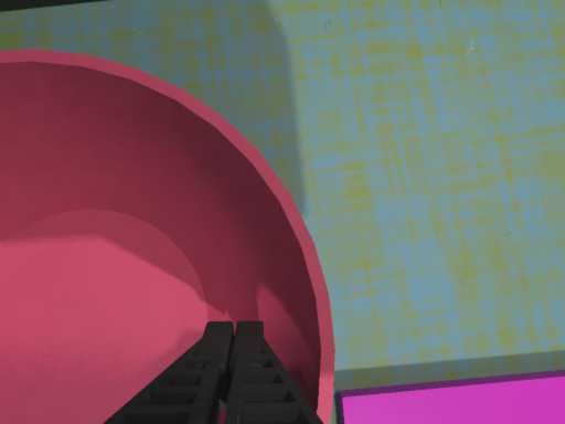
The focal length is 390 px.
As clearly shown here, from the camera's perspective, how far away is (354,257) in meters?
0.13

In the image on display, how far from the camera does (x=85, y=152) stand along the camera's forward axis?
11.1 centimetres

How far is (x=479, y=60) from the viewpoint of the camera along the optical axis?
0.463ft

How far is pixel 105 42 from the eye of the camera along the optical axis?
0.438 ft

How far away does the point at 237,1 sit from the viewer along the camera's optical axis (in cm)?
13.9

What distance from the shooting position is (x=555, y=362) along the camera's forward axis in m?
0.13

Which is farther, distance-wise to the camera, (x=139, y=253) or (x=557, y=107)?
(x=557, y=107)

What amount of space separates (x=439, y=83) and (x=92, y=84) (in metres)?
0.11

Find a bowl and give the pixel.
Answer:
[137,241]

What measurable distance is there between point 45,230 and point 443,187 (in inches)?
5.03

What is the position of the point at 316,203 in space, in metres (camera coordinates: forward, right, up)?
(0.130, 0.011, 0.003)

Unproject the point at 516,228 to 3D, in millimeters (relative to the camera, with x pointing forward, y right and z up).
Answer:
(133, 79, -5)

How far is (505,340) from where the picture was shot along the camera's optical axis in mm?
128

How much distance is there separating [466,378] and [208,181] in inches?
3.98

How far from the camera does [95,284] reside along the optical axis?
0.12 m

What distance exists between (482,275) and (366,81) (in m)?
0.08

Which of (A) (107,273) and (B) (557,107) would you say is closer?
(A) (107,273)
